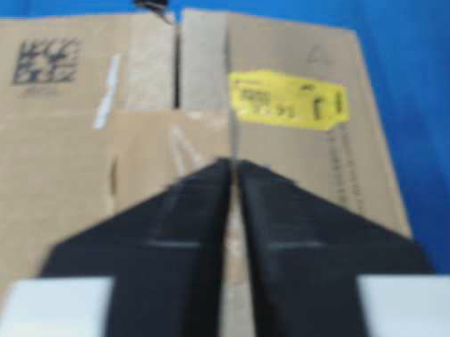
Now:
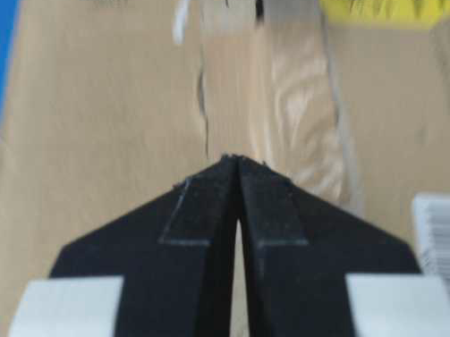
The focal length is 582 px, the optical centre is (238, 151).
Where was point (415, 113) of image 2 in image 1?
hidden
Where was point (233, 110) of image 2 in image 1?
[143, 191]
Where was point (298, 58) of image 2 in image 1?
[206, 148]
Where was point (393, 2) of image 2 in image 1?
[296, 105]
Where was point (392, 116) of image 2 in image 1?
hidden
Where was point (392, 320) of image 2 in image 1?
on the gripper
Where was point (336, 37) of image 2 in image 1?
[243, 132]
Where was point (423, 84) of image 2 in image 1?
[318, 177]
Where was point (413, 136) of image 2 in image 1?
hidden
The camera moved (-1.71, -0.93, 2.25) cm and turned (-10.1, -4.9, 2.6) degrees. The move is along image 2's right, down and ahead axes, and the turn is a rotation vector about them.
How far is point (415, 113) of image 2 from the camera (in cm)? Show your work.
Same point in image 1: hidden, so can't triangulate
Depth ≈ 23.3 cm
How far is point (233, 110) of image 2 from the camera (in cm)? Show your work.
Same point in image 1: (143, 191)
Lens distortion: small
With the camera's turn undone = (143, 191) rotated by (10.1, 4.9, -2.6) degrees = (193, 91)
Disparity in x = 193 − 233 = -40 px
Pixels from centre = 193 − 238 = -45 px
Depth = (focal length × move right − pixels from centre × move ahead) ÷ disparity = (582 × (-1.71) − (-45) × 2.25) ÷ (-40) = (-995.22 − (-101.25)) ÷ (-40) = -893.97 ÷ (-40) = 22.3 cm
